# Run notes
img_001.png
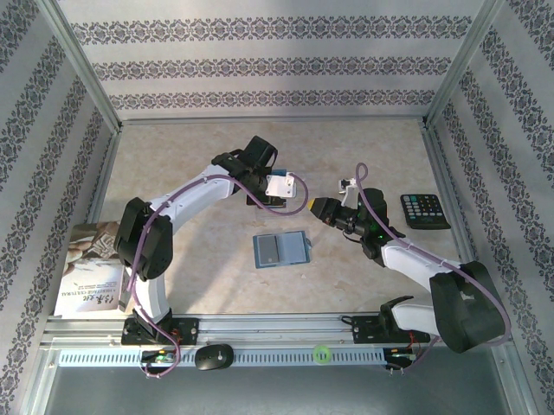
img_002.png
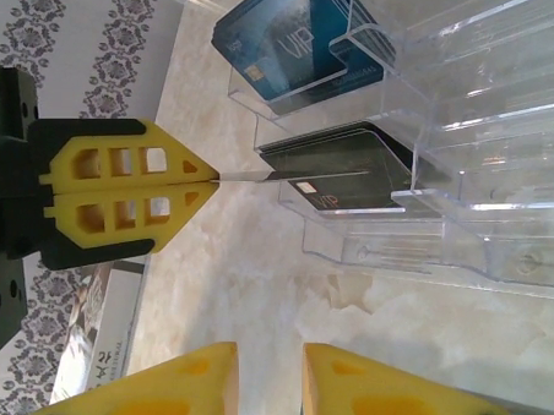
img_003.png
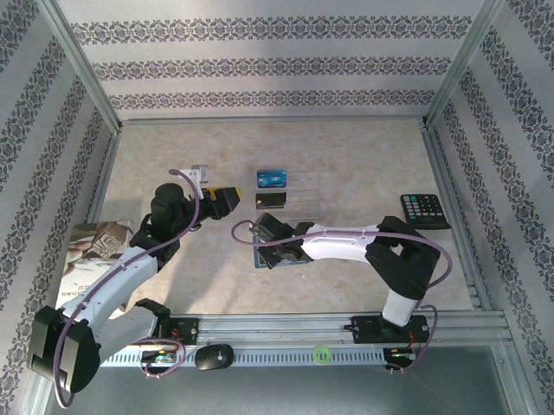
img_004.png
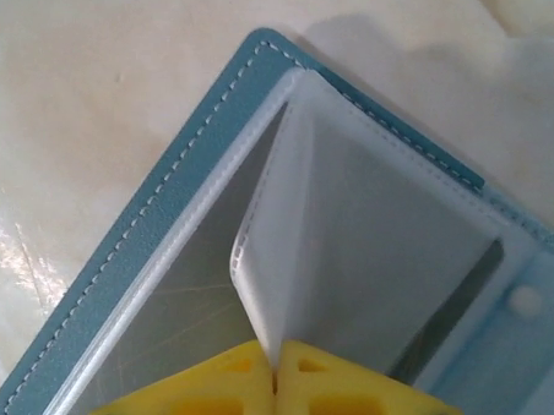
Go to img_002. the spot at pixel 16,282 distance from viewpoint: 170 millimeters.
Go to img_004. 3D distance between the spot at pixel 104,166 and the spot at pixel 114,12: 34 millimeters.
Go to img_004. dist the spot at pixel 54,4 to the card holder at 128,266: 61 millimeters.
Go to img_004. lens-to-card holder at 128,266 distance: 103 millimeters.
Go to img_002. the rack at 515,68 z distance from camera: 224 millimeters.
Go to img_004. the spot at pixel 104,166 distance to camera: 106 millimeters.
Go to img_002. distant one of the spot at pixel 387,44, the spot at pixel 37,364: The spot at pixel 37,364.
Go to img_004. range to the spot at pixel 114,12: 105 millimeters.
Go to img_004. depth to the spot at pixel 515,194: 106 millimeters.
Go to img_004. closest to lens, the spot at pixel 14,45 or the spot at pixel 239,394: The spot at pixel 239,394.
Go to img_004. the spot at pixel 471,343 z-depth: 102 millimeters.
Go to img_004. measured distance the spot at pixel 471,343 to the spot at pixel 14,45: 119 millimeters.
